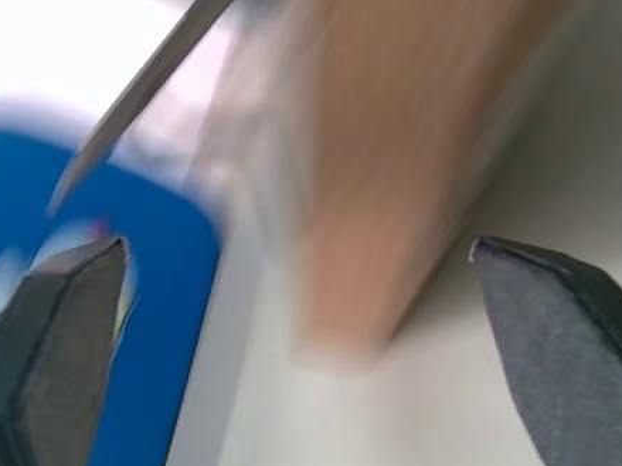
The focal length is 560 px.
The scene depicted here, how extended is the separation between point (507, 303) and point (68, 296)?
6.7 cm

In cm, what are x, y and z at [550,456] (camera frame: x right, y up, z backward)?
(3.4, -3.2, -8.3)

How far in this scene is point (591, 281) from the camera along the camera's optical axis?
0.080 meters

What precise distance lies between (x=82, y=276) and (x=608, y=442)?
0.233 ft

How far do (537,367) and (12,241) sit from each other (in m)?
0.228

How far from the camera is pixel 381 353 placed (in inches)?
5.72

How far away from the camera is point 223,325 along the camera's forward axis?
27.0 centimetres

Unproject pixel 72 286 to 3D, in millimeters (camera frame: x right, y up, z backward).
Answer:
(-32, -7, -72)

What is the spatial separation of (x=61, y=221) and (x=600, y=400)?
0.237 metres

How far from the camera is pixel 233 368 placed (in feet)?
0.790

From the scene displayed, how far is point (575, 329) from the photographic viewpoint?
76mm

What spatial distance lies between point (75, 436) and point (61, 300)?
0.061 ft

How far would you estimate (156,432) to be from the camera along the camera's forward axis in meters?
0.249

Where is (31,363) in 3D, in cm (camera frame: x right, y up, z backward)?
(-3.1, -1.5, -6.0)

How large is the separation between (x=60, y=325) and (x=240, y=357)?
0.178 meters

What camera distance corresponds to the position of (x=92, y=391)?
0.078 m

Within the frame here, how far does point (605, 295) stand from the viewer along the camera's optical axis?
78 mm

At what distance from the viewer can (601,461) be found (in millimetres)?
73
